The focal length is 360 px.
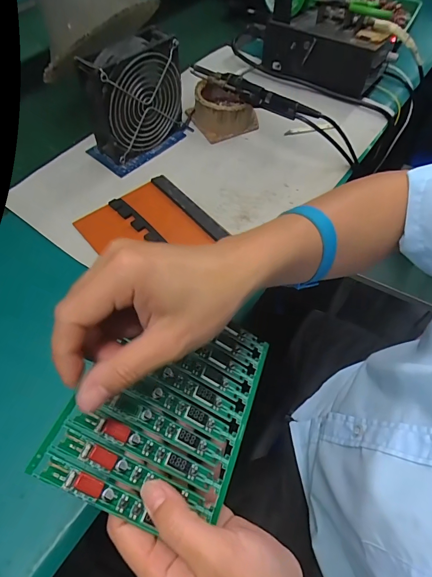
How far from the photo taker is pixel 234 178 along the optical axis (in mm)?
474

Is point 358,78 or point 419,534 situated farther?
point 358,78

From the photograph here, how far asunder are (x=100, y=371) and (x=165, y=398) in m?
0.065

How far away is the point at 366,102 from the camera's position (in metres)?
0.563

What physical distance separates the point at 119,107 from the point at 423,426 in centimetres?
44.1

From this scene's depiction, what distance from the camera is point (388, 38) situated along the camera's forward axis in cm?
54.2

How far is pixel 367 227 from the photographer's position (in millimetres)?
340

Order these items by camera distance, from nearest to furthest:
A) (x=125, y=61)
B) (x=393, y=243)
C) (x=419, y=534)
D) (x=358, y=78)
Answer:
(x=419, y=534)
(x=393, y=243)
(x=125, y=61)
(x=358, y=78)

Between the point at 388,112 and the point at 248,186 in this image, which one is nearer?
the point at 248,186

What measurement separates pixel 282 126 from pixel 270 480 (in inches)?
19.48

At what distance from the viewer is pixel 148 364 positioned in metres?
0.213

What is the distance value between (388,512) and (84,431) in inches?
8.50

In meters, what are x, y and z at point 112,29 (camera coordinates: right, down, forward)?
(-0.112, -0.280, 0.395)

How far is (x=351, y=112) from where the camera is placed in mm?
552

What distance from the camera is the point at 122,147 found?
45.9 centimetres

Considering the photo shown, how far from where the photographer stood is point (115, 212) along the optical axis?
0.433m

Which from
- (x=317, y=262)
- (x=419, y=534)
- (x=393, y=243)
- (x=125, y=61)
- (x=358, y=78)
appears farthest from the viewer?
(x=358, y=78)

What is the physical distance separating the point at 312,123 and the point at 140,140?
0.729 ft

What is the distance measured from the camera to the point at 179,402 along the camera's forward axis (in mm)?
263

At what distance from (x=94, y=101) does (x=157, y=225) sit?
0.153 m

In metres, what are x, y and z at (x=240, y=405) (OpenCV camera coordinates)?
(0.019, 0.092, 0.287)

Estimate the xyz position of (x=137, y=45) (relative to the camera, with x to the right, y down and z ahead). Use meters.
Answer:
(-0.088, -0.272, 0.409)

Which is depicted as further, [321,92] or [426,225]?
[321,92]
